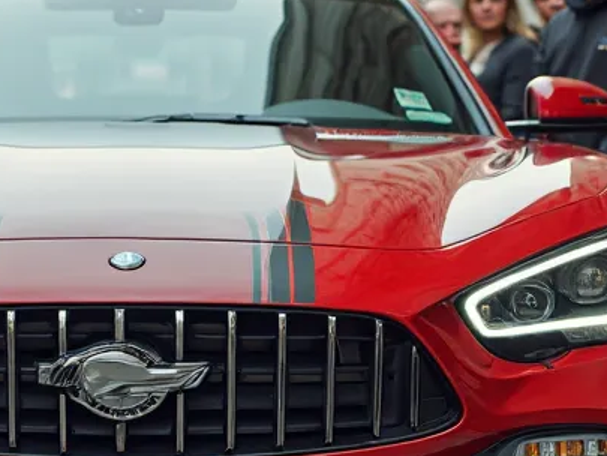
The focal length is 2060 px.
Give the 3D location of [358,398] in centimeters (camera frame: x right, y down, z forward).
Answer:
(9, 29, 352)

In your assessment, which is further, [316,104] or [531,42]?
[531,42]

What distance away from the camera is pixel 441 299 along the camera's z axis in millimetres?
3538

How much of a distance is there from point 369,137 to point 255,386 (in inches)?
47.6

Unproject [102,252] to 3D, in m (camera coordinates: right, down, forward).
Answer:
(-0.35, 0.04, 3.56)

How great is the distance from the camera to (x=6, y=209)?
12.3ft

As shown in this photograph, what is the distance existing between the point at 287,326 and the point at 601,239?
0.64m

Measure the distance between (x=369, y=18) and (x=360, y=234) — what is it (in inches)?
68.5

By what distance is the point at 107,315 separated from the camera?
11.4ft

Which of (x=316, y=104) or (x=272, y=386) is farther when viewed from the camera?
(x=316, y=104)

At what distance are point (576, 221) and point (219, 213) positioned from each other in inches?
25.2

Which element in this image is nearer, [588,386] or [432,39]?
[588,386]

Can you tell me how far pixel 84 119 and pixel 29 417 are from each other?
140 centimetres

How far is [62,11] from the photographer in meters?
5.24

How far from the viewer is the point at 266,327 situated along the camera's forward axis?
11.4 ft

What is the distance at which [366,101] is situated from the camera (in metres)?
4.93

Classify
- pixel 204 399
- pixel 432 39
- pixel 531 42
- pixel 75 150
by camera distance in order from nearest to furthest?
1. pixel 204 399
2. pixel 75 150
3. pixel 432 39
4. pixel 531 42

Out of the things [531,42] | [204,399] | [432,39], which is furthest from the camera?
[531,42]

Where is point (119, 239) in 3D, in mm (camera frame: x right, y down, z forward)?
(-323, 19, 3605)

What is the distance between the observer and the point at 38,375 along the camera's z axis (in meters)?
3.43

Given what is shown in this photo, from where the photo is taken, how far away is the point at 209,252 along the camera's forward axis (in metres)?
3.58

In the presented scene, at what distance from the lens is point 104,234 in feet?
11.9

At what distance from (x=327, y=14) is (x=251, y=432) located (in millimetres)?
2023
